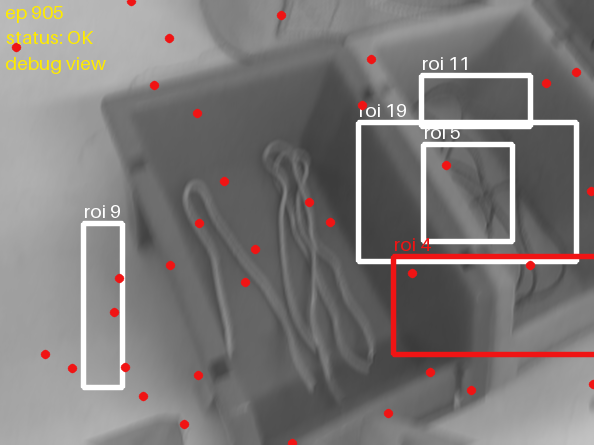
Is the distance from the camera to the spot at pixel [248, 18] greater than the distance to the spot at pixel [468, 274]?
yes
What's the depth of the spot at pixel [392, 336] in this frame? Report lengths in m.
0.289 m
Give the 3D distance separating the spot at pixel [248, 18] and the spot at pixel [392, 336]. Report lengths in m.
0.198 m
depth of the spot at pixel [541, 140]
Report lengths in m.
0.325 m
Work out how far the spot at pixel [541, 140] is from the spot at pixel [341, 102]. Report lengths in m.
0.131 m
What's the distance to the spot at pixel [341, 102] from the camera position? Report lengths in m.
0.270 m
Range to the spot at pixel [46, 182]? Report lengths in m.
0.288 m
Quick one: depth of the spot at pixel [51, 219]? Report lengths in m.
0.280 m
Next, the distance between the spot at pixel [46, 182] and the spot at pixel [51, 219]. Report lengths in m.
0.022 m
